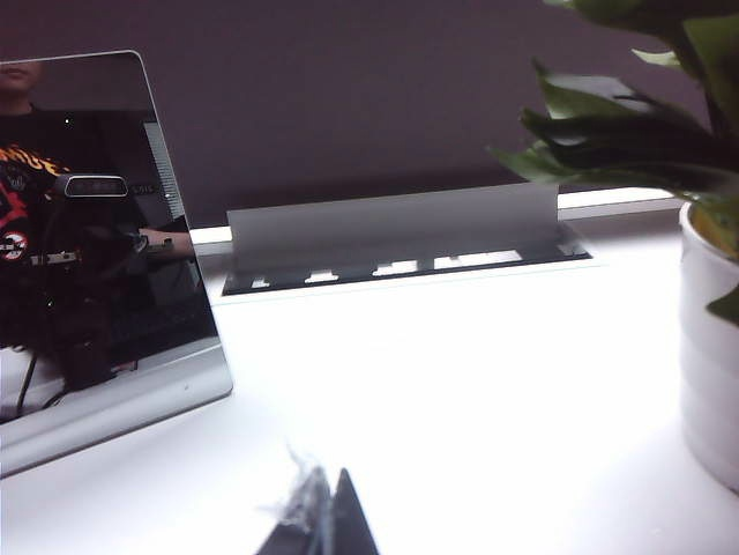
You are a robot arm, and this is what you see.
From the hand's current position, the pot seen at x=711, y=346 is to the right.
The forward distance from the fingertips along the tool axis to the pot seen at x=711, y=346 is fourteen centimetres.
